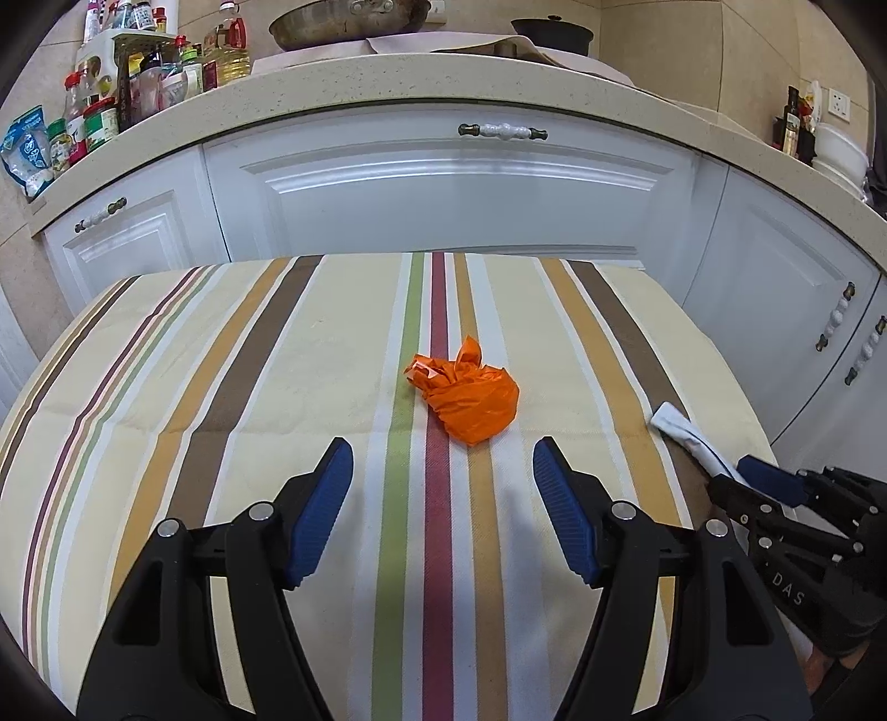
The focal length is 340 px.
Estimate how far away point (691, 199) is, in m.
0.479
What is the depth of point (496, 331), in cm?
24.3
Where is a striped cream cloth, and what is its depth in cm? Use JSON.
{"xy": [192, 389], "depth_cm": 19.7}
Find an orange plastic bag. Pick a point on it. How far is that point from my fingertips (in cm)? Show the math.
Where the fingertips would meet: at (444, 448), depth ≈ 13.1 cm
Orange plastic bag: at (472, 399), depth ≈ 15.8 cm
Ahead = object depth - fingertip depth = 15.8 - 13.1 = 2.7 cm
Right of the fingertips ≈ 1.3 cm
Down from the fingertips ≈ -1.6 cm
Straight-line distance = √(ahead² + right² + down²) = √(2.7² + 1.3² + (-1.6)²) = 3.4 cm
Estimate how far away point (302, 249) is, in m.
0.434
